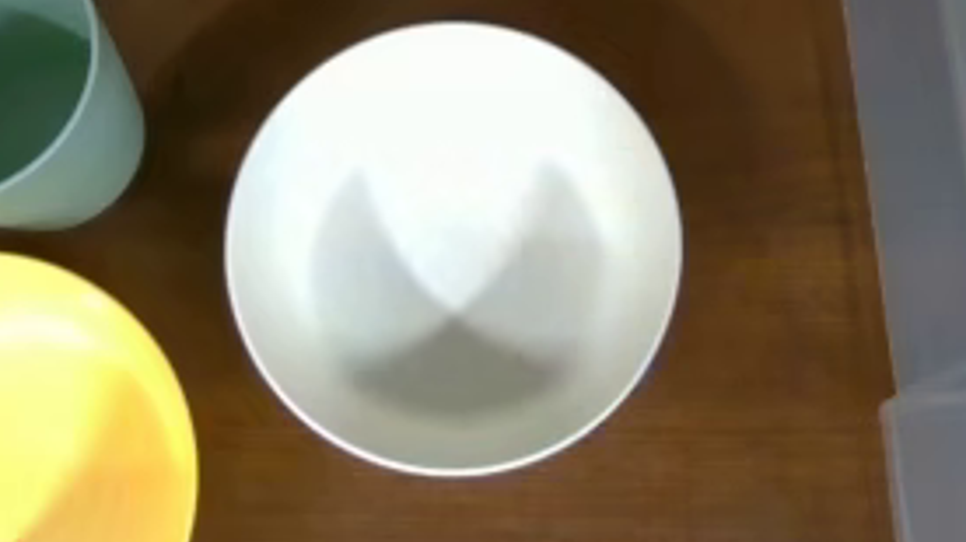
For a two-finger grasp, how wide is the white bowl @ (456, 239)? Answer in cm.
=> 12 centimetres
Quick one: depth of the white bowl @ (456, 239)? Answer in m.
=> Somewhere near 0.34 metres.
